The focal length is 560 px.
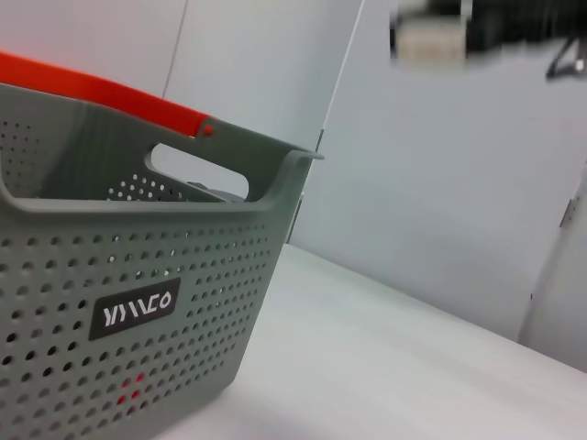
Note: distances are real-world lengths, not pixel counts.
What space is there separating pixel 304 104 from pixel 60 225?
2.279 feet

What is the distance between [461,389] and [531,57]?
1.683ft

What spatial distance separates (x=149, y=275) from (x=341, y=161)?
69.7 cm

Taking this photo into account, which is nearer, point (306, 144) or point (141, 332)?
point (141, 332)

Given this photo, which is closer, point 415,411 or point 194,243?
point 194,243

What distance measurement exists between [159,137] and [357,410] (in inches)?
11.52

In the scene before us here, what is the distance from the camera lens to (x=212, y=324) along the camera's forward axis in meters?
0.355

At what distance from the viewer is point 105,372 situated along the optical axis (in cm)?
27.6

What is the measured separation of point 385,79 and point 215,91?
13.40 inches

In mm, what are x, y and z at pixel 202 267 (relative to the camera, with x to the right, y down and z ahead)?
(-49, 25, 318)

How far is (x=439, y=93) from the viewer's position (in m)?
0.878

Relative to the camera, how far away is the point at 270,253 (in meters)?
0.395

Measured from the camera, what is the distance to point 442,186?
883mm

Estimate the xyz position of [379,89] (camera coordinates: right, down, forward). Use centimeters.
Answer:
(14.8, -22.0, 91.4)

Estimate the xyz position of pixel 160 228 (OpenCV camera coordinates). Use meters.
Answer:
(-0.062, 0.002, 0.272)

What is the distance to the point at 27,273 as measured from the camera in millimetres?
219

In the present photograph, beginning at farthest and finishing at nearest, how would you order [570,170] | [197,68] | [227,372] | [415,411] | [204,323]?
1. [570,170]
2. [197,68]
3. [415,411]
4. [227,372]
5. [204,323]

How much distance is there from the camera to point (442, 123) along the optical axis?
878 mm

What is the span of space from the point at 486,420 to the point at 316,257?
1.514 ft

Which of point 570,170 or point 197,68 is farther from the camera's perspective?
point 570,170

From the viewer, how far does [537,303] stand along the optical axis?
83.9 centimetres

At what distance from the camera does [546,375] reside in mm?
709

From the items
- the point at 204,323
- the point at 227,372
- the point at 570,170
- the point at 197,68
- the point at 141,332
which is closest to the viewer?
the point at 141,332
